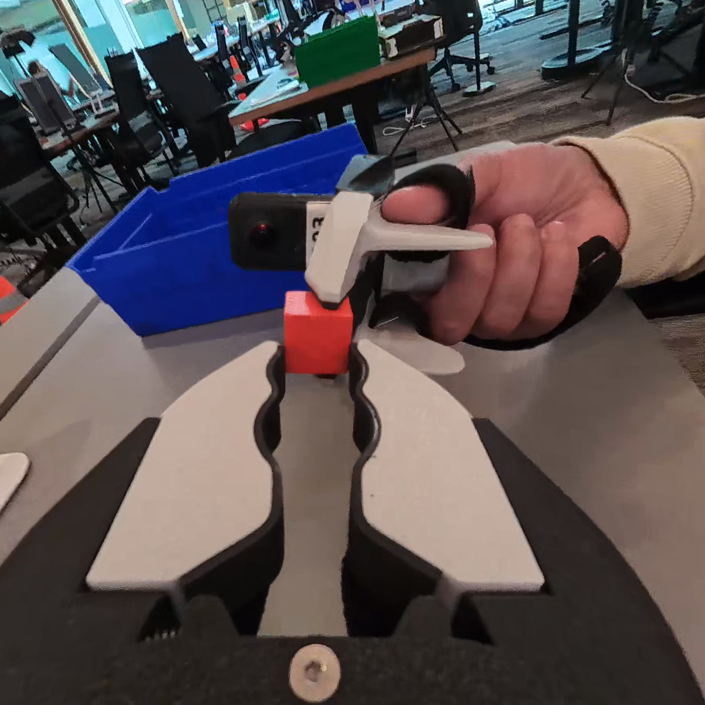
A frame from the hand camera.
Distance of the surface at (229, 103) from the lens in cm? Digits only.
Answer:
194.2
What's the distance to the surface at (100, 455) from the camera position in cm? Digits only.
Answer:
33.2
delta depth the surface at (511, 392) vs the surface at (42, 570) in cm? Digits only.
Answer:
22.5
